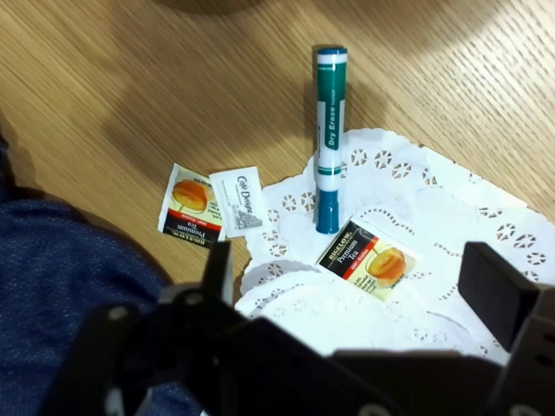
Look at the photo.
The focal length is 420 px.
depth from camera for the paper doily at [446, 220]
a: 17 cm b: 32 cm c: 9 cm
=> b
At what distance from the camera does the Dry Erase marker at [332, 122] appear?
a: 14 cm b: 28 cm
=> b
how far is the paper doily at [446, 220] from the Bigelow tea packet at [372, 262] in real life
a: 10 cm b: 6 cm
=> b
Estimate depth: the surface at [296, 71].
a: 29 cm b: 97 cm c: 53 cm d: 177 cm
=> a
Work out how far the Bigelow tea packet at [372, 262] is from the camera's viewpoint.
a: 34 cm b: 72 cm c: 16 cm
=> a
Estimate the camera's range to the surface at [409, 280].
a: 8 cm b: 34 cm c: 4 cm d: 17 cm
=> b
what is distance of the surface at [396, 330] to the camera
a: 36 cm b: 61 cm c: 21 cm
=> a
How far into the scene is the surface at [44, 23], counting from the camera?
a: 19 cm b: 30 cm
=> b
